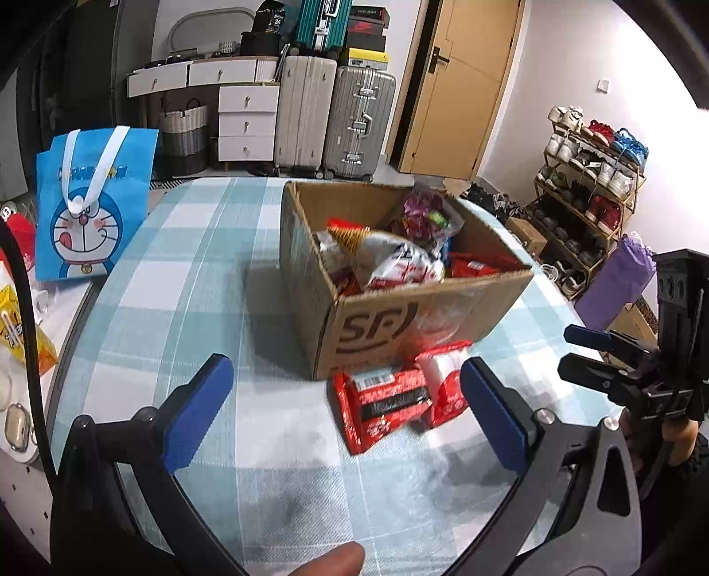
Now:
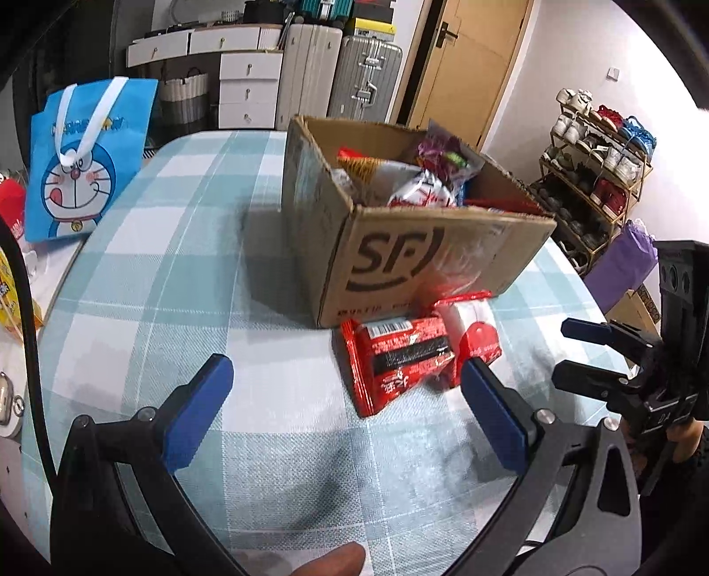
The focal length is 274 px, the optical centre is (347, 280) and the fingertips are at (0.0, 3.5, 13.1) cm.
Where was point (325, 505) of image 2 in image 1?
[321, 526]
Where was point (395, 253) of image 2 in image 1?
[375, 325]
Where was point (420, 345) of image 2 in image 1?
[401, 396]
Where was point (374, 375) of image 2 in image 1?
[361, 421]
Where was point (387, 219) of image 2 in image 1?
[366, 303]
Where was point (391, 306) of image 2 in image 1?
[377, 360]
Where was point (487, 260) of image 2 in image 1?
[464, 316]
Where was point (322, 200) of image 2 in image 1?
[312, 281]
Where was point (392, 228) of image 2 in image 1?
[371, 308]
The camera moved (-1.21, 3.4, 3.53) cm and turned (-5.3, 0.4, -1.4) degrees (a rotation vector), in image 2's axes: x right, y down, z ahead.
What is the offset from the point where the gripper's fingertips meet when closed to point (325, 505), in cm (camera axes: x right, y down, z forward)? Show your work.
In image 1: (321, 526)
Lens distortion: too large to triangulate
Depth by eye ≈ 14.1 cm
Right of the camera ≈ -1.5 cm
Down from the camera ≈ 15.6 cm
From the fingertips = (right, down, depth) - fingertips = (-1.5, 15.6, 14.1) - (0.0, 3.5, 13.1) = (-1.5, 12.1, 1.0) cm
Between the fingers? no
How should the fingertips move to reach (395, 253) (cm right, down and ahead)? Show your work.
In image 1: (375, 325)
Lens distortion: small
Corrected for the turn = (375, 325) rotated by (5.3, -0.4, 1.4) degrees = (372, 300)
Shift in y = 300 - 253 = 47 px
Pixels from centre = 300 - 280 = 20 px
Depth = (focal length × move down - pixels from centre × move ahead) / shift = (274 × 3.4 - 20 × 3.53) / 47 = (931.6 - 70.6) / 47 = 861 / 47 = 18.3 cm
Right of the camera = (x - centre x) × depth / focal length = (395 - 347) × 18.3 / 274 = 3.2 cm
Down from the camera = (y - centre y) × depth / focal length = (253 - 280) × 18.3 / 274 = -1.8 cm
From the fingertips = (right, down, depth) - fingertips = (3.2, -1.8, 18.3) - (0.0, 3.5, 13.1) = (3.2, -5.3, 5.2) cm
Between the fingers? no
